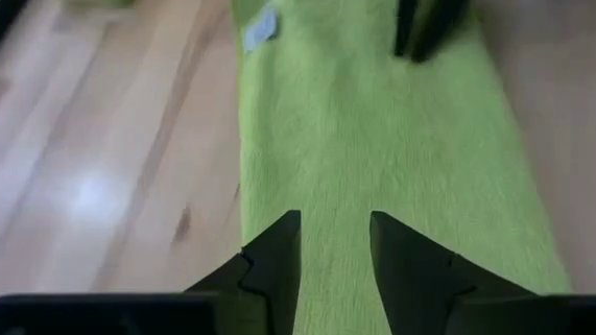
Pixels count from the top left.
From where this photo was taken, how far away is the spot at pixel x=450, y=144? 0.163 meters
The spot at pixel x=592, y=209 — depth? 0.140 meters
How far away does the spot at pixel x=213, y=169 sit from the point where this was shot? 0.202 meters
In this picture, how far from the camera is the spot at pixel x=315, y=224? 0.163 meters
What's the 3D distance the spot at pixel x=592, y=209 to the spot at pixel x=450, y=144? 0.063 meters
